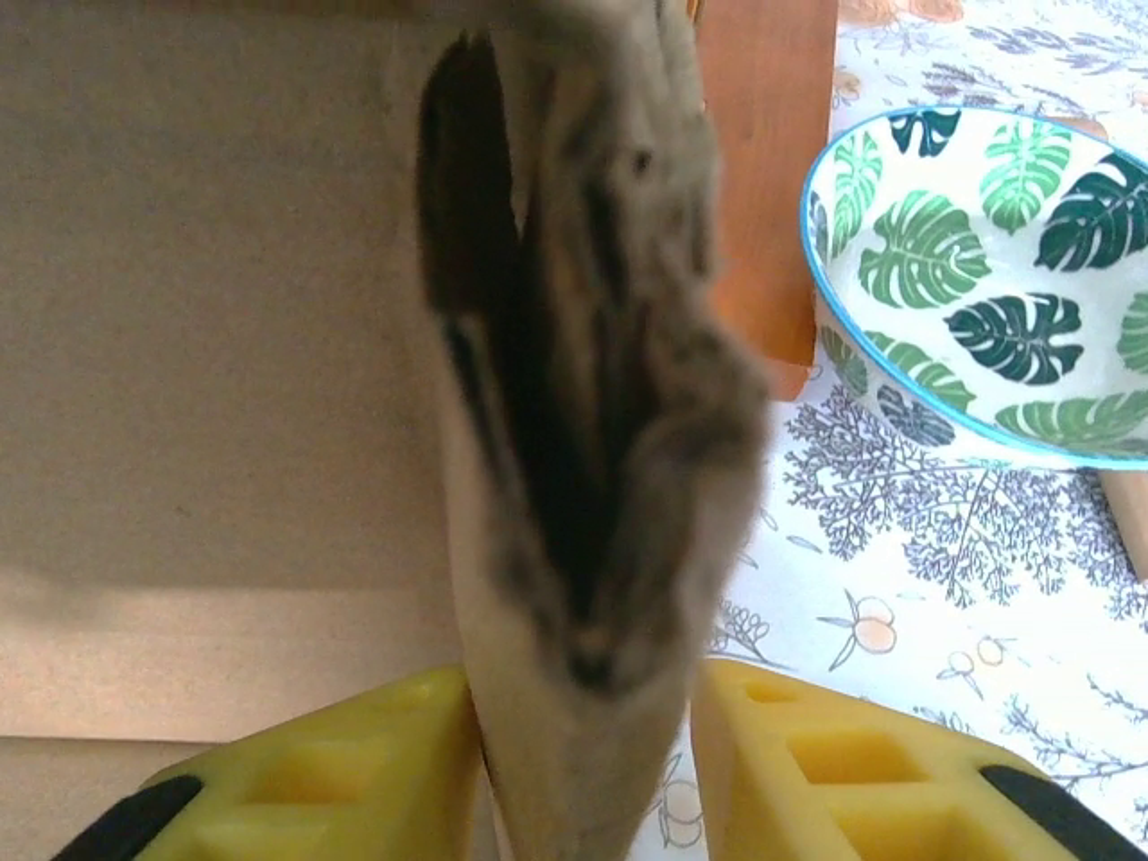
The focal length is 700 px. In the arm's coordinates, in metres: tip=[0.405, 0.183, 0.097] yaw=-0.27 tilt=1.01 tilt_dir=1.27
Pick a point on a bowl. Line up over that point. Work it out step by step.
Bowl: at (1003, 269)
Where the gripper would land: (588, 696)
Offset right in the image ≈ 0.142 m
Offset up in the image ≈ 0.145 m
Image right, in the arm's axes = (cos(yaw), sin(yaw)) = (cos(-0.27), sin(-0.27)) = (0.964, -0.267)
Image up, in the arm's axes = (-sin(yaw), cos(yaw)) = (0.267, 0.964)
Move = offset right × image right + offset up × image up = 0.142 × (0.964, -0.267) + 0.145 × (0.267, 0.964) = (0.176, 0.102) m
Target = tip + move = (0.405, 0.183) + (0.176, 0.102) = (0.581, 0.285) m
Distance to move = √(0.176² + 0.102²) = 0.203 m
Already lined up (within 0.02 m)? 0.203 ≥ 0.02, so no
